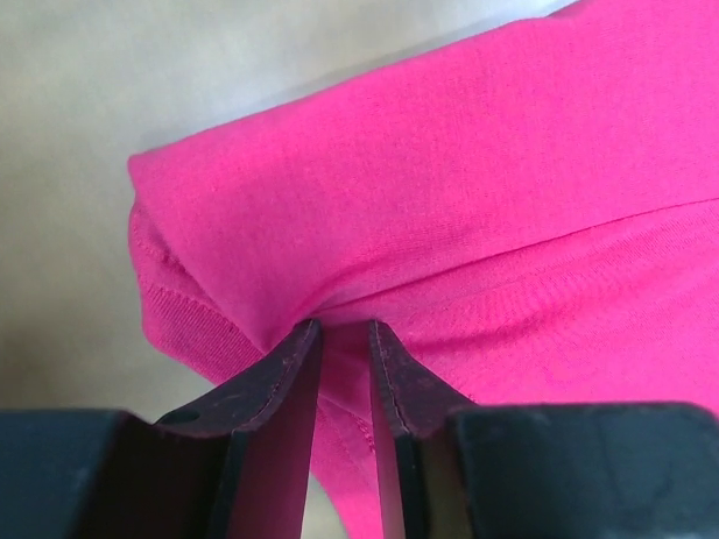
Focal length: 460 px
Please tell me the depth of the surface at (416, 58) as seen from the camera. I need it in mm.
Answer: The depth is 126 millimeters.
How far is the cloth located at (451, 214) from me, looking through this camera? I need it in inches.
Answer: Approximately 5.3 inches.
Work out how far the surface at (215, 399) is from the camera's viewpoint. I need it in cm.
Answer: Looks like 8.2 centimeters.
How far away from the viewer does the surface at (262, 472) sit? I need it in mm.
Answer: The surface at (262, 472) sits about 65 millimeters away.
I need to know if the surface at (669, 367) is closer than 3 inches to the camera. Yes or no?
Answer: no
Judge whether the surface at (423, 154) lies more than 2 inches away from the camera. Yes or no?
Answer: yes
